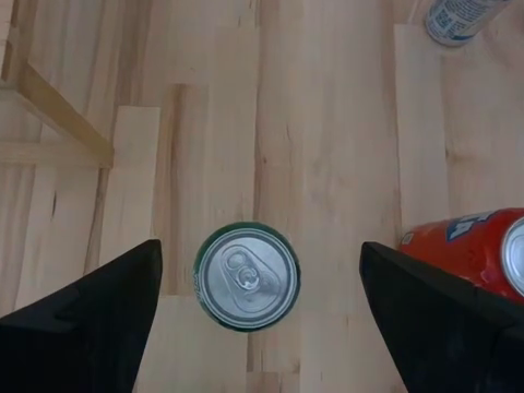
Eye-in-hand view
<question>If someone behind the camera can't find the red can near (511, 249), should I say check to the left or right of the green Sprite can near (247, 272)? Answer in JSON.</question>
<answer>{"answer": "right"}</answer>
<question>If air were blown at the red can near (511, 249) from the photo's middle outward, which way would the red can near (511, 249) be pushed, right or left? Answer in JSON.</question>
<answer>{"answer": "right"}</answer>
